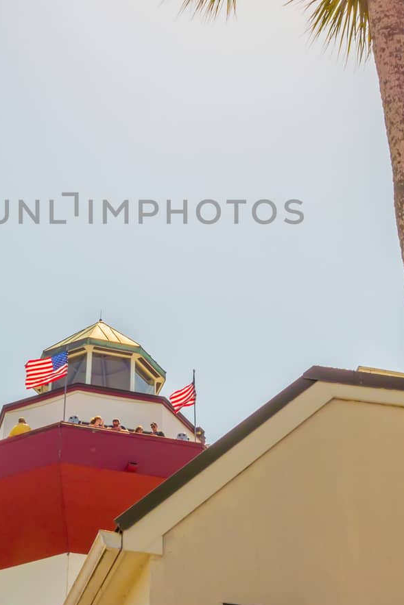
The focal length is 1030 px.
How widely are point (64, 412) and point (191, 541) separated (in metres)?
9.78

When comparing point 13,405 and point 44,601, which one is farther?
point 13,405

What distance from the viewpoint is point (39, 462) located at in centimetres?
1595

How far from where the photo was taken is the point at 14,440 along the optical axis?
1631 centimetres

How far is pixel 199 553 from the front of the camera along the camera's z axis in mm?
8225

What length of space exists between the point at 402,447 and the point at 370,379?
65 cm

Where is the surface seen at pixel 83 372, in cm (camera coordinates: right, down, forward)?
(-224, 131, 1947)

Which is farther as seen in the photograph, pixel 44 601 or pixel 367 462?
pixel 44 601

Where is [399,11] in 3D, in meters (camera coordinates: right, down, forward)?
(1.53, -2.26, 7.90)

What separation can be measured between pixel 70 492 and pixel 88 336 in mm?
4637

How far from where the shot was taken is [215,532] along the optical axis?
8.35m

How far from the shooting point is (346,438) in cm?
918

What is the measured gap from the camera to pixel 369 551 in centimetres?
878

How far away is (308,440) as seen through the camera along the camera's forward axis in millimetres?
9048

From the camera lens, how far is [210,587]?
8.14 meters

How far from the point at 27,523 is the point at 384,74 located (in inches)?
426

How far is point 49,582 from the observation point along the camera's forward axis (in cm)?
1620

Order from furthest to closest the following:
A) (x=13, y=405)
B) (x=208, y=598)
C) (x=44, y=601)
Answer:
(x=13, y=405), (x=44, y=601), (x=208, y=598)

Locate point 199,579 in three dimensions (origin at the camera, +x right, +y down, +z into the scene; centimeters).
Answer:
(-3, 212, 813)

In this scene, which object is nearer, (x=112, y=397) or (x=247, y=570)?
(x=247, y=570)

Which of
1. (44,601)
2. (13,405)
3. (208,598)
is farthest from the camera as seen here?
(13,405)

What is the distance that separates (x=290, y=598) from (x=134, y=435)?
8.48 metres

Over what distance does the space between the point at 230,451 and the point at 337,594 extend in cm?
138
